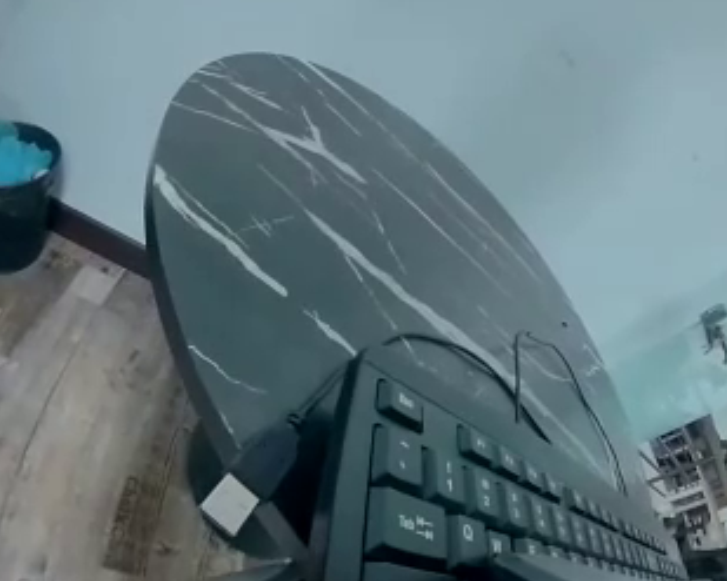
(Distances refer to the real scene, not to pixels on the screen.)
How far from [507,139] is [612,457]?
24.13 inches

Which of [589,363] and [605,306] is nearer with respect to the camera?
[589,363]

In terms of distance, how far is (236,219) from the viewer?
0.560 feet

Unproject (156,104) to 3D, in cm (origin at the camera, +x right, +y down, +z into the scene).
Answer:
(-41.0, -38.8, 67.2)

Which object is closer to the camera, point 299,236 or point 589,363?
point 299,236

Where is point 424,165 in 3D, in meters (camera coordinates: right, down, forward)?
(0.078, -0.169, 0.481)

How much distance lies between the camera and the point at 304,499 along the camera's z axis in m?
0.100

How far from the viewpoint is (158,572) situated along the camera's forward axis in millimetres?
511

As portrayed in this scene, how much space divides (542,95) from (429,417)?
28.82 inches

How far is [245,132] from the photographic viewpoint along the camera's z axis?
0.229 metres

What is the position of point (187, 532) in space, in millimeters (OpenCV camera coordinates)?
(-392, 482, 600)

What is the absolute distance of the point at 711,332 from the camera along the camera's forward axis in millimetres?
716

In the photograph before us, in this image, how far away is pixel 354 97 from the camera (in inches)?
18.32

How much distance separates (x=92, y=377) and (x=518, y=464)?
0.901 meters

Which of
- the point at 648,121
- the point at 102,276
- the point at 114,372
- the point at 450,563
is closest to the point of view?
the point at 450,563

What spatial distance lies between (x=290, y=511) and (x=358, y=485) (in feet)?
0.076

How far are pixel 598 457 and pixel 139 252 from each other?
1.084 m

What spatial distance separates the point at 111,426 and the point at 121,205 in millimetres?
506

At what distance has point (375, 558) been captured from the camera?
0.274 ft

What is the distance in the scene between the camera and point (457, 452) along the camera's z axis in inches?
4.49

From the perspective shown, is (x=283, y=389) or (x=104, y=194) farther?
(x=104, y=194)

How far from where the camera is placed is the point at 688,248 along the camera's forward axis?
2.510 feet

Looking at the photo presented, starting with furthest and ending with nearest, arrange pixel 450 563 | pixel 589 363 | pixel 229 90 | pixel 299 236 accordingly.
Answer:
pixel 589 363, pixel 229 90, pixel 299 236, pixel 450 563
